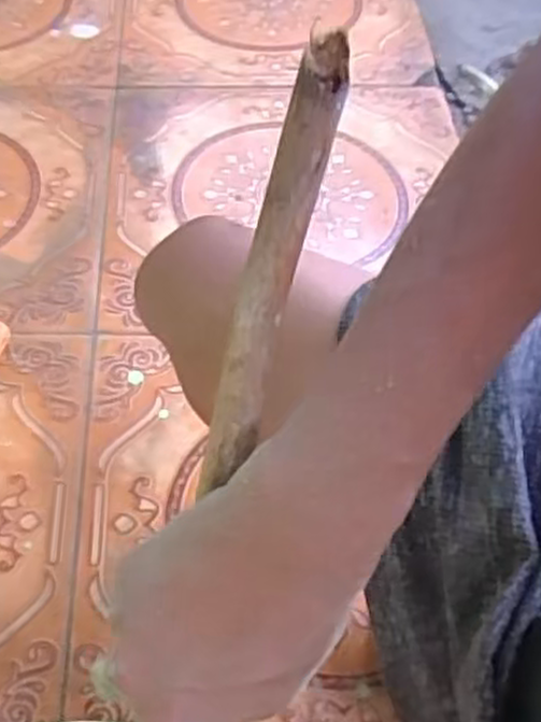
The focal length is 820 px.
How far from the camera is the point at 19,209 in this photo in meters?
0.879

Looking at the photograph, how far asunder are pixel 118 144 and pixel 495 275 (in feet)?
2.476

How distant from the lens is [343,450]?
274 mm

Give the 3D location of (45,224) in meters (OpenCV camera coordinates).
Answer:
(-0.244, -0.148, 0.864)

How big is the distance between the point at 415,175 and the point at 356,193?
7.4 centimetres

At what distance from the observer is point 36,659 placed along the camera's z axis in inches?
22.84

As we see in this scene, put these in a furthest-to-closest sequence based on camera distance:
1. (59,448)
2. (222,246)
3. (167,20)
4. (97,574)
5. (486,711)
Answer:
(167,20) > (59,448) > (97,574) > (222,246) > (486,711)

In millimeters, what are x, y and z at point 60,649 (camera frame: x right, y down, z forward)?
(-156, 215, 587)

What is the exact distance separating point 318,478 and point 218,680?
7.5 centimetres

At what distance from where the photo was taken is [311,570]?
26.7cm

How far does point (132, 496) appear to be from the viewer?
0.673 m

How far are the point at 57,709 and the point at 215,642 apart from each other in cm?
36.1

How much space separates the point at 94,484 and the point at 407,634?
0.321 meters

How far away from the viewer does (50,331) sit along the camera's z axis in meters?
0.774

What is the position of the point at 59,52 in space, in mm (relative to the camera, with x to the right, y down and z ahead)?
(-284, -412, 1080)

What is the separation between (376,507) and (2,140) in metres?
0.820

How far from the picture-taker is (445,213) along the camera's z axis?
30.1 centimetres

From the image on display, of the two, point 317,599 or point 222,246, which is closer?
point 317,599

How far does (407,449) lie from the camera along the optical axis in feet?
0.903

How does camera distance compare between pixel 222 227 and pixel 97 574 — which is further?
pixel 97 574

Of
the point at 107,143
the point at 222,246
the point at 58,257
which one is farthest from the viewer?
the point at 107,143

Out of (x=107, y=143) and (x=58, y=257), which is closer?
(x=58, y=257)

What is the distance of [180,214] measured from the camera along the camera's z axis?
892 mm
